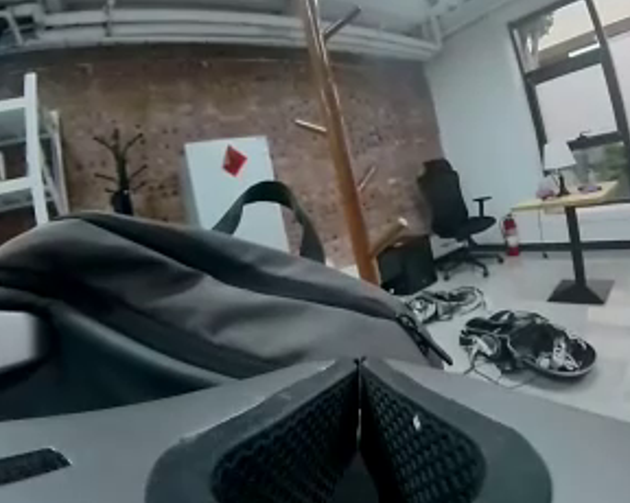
Depth-wise, of point (471, 143) and the backpack at (145, 278), the nearer is the backpack at (145, 278).
The camera's distance to point (130, 38) comes out to 1.87 m.
Looking through the camera, the rack at (320, 79) is about 0.49 m away.
